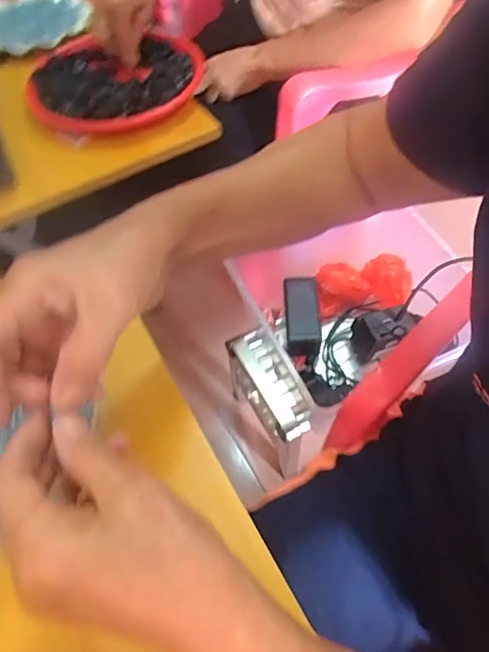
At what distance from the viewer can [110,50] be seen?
69.0cm

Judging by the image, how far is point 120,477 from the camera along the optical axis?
219 mm

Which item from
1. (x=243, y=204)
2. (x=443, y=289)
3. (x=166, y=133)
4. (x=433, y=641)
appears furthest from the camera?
(x=443, y=289)

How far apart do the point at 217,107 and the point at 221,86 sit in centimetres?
3.6

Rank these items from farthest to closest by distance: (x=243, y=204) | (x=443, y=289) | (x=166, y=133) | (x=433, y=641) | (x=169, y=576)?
(x=443, y=289) → (x=166, y=133) → (x=433, y=641) → (x=243, y=204) → (x=169, y=576)

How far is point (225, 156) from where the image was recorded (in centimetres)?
80.9

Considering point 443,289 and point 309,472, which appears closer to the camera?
point 309,472

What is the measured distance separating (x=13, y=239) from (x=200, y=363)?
38.7cm

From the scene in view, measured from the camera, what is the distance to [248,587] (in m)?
0.202

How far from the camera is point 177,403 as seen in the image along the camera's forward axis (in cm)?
37.3

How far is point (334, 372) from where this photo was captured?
0.736 meters

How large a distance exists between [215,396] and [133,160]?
495mm

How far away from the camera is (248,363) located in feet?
2.517

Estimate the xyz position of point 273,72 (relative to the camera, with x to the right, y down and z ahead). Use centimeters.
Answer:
(4.5, -39.5, 75.0)

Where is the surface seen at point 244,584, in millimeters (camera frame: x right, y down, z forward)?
(0, 109, 202)

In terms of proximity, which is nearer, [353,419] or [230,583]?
[230,583]

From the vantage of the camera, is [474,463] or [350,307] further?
[350,307]

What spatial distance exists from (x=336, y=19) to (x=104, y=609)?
0.774m

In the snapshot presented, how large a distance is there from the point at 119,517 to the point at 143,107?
21.27 inches

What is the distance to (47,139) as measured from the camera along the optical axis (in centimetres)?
62.4

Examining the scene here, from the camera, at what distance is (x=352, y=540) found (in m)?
0.391

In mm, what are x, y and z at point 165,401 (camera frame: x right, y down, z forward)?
(-61, 58, 370)

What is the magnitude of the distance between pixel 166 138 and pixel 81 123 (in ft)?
0.346
